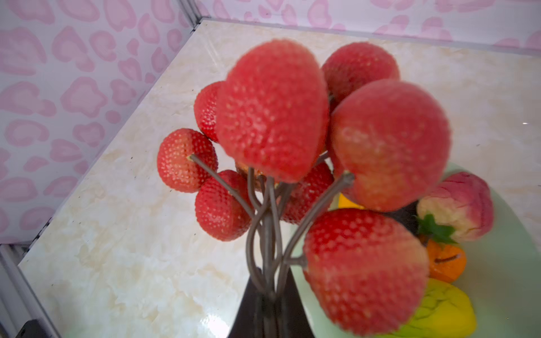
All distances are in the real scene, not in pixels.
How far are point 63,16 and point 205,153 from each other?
55.6 cm

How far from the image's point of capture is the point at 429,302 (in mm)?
170

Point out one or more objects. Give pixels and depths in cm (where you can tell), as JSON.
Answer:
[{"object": "avocado", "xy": [405, 216]}, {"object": "small orange", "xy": [445, 261], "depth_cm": 19.0}, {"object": "berries", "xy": [275, 117]}, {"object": "red-yellow strawberry", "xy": [459, 204], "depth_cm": 17.5}, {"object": "fruit bowl", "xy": [512, 292]}]

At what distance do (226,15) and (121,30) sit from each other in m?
0.273

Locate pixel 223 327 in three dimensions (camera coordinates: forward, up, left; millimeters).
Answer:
(259, -203, 61)

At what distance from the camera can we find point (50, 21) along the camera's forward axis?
1.249 feet

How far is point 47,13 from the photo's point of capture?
37.4cm

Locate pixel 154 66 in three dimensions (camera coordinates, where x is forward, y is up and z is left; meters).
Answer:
(0.570, 0.289, 0.344)

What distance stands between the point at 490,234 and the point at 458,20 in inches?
13.63

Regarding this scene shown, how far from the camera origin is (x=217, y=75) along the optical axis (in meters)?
0.454

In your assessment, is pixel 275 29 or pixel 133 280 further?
pixel 275 29

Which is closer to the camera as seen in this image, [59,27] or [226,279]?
[226,279]

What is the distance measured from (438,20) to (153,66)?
2.257 feet

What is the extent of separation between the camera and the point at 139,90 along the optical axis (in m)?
0.557

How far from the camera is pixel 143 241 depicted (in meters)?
0.338

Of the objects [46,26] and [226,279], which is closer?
[226,279]

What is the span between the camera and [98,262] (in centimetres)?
34.4

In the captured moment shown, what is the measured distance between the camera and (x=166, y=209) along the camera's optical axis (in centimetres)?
35.1
